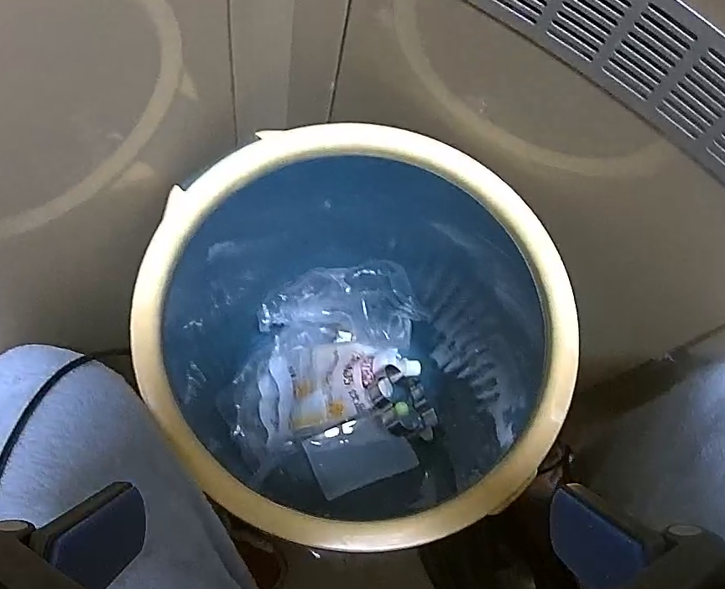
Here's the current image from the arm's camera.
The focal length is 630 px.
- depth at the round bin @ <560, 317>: 0.41m
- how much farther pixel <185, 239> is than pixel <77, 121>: 0.12m
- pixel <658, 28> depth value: 0.28m
